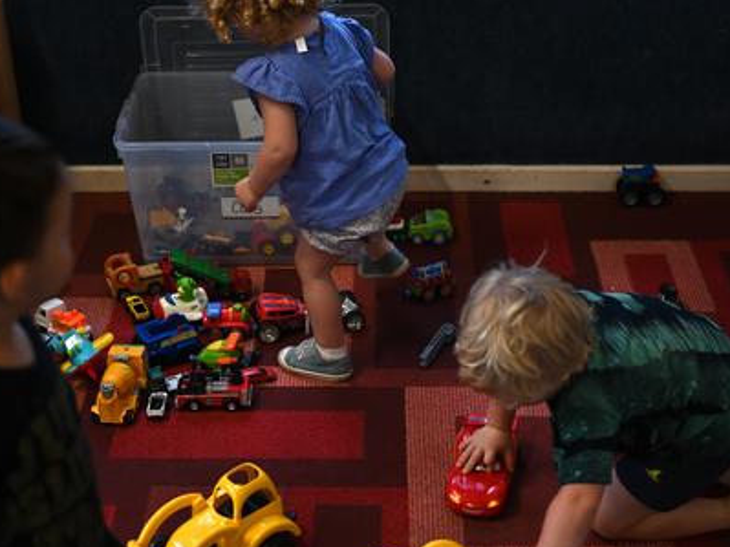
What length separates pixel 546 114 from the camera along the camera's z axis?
274 cm

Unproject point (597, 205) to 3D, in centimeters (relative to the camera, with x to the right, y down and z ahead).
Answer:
(54, -16, 275)

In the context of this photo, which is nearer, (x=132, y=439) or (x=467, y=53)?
(x=132, y=439)

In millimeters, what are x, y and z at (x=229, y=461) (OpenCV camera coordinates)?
(-237, 330, 2027)

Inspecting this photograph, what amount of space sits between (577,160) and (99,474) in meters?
1.40

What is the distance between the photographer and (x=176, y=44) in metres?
2.60

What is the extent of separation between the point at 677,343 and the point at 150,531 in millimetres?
804

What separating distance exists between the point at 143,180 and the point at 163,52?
0.35 m

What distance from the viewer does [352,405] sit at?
7.07 feet

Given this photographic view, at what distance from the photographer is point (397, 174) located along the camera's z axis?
6.85 feet

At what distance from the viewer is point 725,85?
2698 millimetres

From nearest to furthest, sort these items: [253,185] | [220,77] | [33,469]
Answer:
[33,469] < [253,185] < [220,77]

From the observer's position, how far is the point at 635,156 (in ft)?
9.19

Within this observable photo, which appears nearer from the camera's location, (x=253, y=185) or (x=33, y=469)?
(x=33, y=469)

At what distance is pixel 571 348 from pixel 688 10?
1.41 meters

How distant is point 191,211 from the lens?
2506 millimetres

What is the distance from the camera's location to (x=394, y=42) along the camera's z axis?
2.63 m

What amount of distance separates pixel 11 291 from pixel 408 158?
187 cm

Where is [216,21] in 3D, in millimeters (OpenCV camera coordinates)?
(-242, -412, 1897)

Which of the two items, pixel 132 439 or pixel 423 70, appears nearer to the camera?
pixel 132 439

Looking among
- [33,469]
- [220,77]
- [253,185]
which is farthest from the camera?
[220,77]

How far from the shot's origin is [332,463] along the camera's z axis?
2.02 meters

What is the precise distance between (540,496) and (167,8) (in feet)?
4.39
